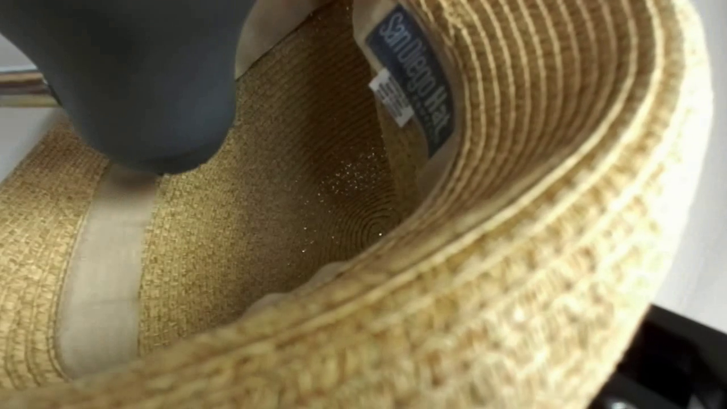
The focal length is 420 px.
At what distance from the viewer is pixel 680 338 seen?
96 mm

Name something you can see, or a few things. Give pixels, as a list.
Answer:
- hat [363,227]

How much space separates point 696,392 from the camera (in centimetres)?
9.1
